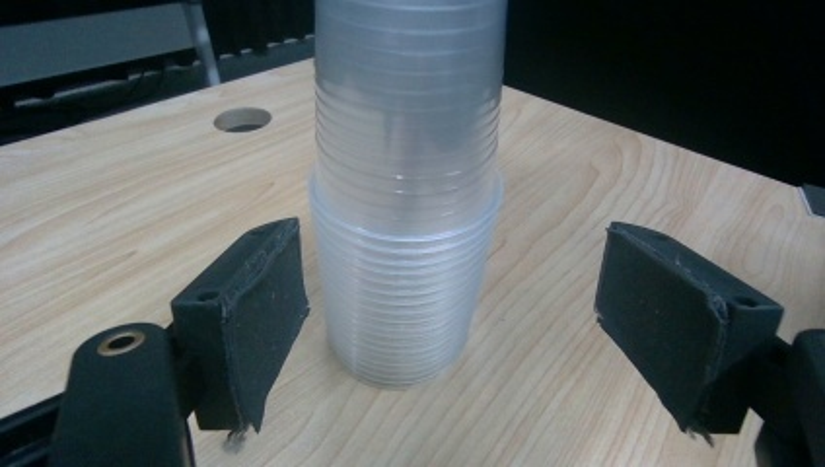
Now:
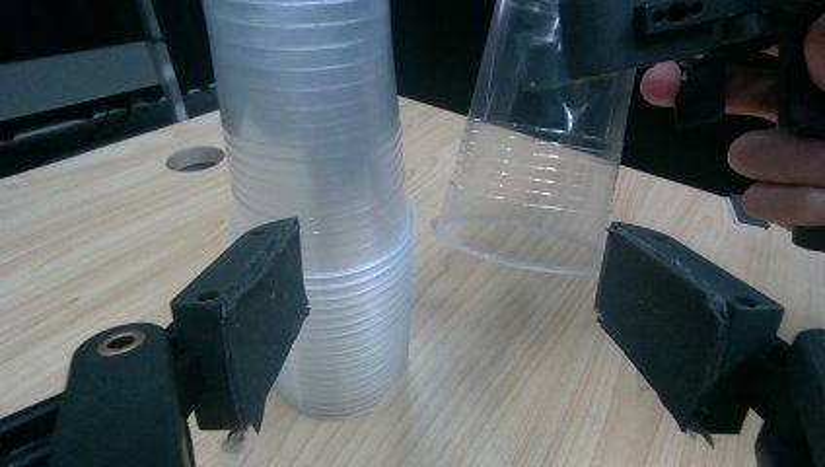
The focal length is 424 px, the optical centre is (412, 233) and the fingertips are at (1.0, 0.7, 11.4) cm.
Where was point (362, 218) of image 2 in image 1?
[450, 183]
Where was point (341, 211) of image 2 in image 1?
[430, 172]
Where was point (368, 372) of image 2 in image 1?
[432, 345]
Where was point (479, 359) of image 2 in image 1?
[540, 338]
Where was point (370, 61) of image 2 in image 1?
[481, 28]
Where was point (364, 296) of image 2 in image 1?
[439, 267]
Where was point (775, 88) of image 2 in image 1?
out of view
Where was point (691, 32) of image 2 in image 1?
out of view
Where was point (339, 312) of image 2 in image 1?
[410, 280]
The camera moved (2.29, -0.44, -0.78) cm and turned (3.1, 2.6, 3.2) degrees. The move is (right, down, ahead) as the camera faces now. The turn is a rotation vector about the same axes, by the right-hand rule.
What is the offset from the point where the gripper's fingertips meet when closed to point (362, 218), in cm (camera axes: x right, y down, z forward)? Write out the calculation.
Match in image 1: (450, 183)
Lens distortion: small
With the camera's turn undone = (450, 183) rotated by (-3.1, -2.6, -3.2) degrees = (428, 205)
Shift in x = 428 - 362 = 66 px
Pixels from centre = 428 - 412 = 16 px
Depth = (focal length × move right - pixels from centre × move ahead) / shift = (424 × 2.29 - 16 × (-0.78)) / 66 = (970.96 - (-12.48)) / 66 = 983.44 / 66 = 14.9 cm
Right of the camera = (x - centre x) × depth / focal length = (362 - 412) × 14.9 / 424 = -1.8 cm
Down from the camera = (y - centre y) × depth / focal length = (218 - 233) × 14.9 / 424 = -0.5 cm
From the fingertips = (right, down, depth) - fingertips = (-1.8, -0.5, 14.9) - (1.0, 0.7, 11.4) = (-2.8, -1.2, 3.5) cm
Is that point where the fingertips would close? no
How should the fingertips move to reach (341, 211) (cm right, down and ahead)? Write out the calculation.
Match in image 1: (430, 172)
Lens distortion: small
With the camera's turn undone = (430, 172) rotated by (-3.1, -2.6, -3.2) degrees = (408, 195)
Shift in x = 408 - 341 = 67 px
Pixels from centre = 408 - 412 = -4 px
Depth = (focal length × move right - pixels from centre × move ahead) / shift = (424 × 2.29 - (-4) × (-0.78)) / 67 = (970.96 - 3.12) / 67 = 967.84 / 67 = 14.4 cm
Right of the camera = (x - centre x) × depth / focal length = (341 - 412) × 14.4 / 424 = -2.4 cm
Down from the camera = (y - centre y) × depth / focal length = (211 - 233) × 14.4 / 424 = -0.7 cm
From the fingertips = (right, down, depth) - fingertips = (-2.4, -0.7, 14.4) - (1.0, 0.7, 11.4) = (-3.4, -1.4, 3.0) cm
Is that point where the fingertips would close? no
